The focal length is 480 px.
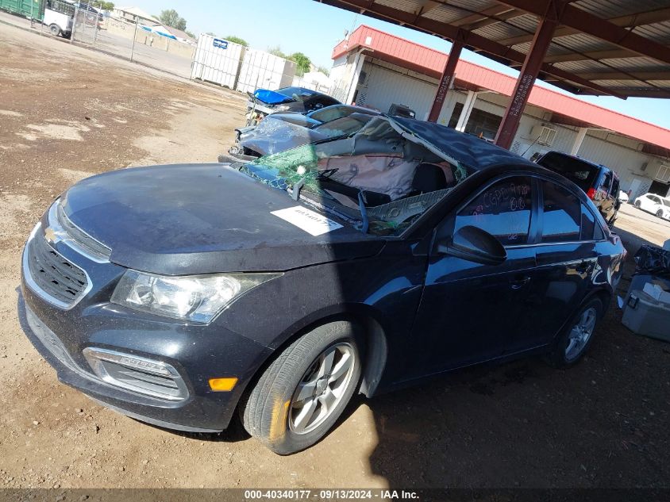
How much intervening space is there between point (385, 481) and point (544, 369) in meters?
2.42

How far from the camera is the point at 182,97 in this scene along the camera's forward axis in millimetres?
18489

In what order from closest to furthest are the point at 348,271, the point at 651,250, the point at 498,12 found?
1. the point at 348,271
2. the point at 651,250
3. the point at 498,12

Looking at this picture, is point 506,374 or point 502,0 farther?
point 502,0

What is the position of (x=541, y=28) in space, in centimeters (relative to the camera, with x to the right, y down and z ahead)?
(480, -516, 1121)

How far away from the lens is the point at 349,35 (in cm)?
2845

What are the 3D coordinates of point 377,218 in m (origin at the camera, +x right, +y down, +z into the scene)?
(0.26, -0.20, 2.91)

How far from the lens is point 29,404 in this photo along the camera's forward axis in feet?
8.12

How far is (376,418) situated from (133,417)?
4.91 feet

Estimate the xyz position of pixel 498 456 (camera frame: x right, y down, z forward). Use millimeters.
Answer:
(1026, 1293, 3038)

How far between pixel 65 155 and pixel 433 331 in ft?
20.1

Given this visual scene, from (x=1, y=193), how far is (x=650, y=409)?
21.1 feet

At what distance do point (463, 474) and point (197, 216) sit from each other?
2092 millimetres

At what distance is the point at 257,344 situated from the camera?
212cm

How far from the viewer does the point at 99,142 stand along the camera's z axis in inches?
315

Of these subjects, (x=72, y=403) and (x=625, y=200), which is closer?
(x=72, y=403)

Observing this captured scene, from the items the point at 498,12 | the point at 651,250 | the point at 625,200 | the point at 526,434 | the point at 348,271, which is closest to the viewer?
the point at 348,271

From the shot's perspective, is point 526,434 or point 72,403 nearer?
point 72,403

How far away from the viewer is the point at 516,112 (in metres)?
12.4

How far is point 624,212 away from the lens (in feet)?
93.7

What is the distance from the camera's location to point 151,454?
238 cm

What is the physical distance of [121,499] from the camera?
2.09 m

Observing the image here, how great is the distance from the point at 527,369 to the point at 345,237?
8.87ft
